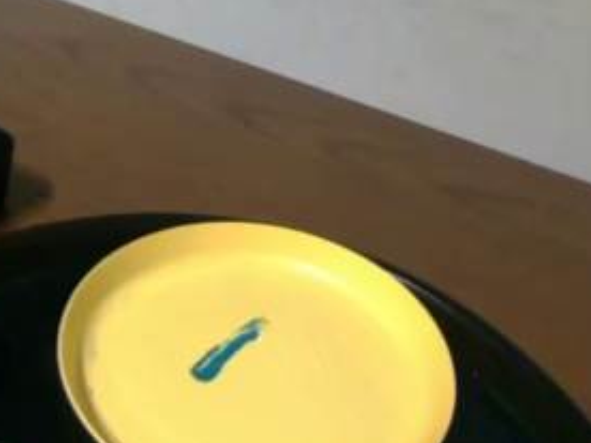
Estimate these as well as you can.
straight-line distance point [54, 439] to the yellow plate near [260, 364]: 10.1 cm.
straight-line distance point [285, 28] to point [48, 373]: 43.9 cm.
straight-line distance point [437, 277] to point [159, 204]: 18.8 cm.
straight-line distance point [292, 75] to point [65, 281]: 37.6 cm.
distance camera to the yellow plate near [260, 364]: 34.5 cm.
